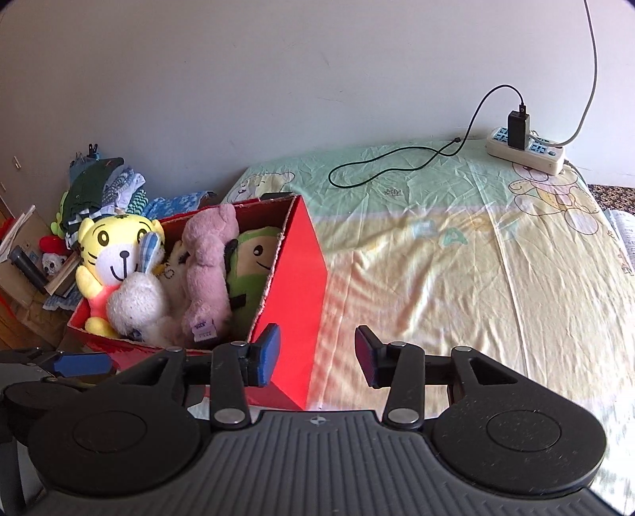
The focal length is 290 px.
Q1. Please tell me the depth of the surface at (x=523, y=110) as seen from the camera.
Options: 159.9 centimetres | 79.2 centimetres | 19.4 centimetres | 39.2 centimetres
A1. 39.2 centimetres

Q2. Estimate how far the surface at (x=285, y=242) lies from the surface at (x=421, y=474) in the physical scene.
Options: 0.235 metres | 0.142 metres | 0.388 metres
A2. 0.235 metres

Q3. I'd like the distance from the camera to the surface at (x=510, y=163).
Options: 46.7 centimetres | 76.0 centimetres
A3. 46.7 centimetres

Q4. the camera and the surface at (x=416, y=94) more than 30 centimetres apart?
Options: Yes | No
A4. Yes

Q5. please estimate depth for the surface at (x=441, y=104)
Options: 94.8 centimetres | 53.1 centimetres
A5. 53.1 centimetres

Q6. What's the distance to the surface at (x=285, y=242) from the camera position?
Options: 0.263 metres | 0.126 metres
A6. 0.263 metres

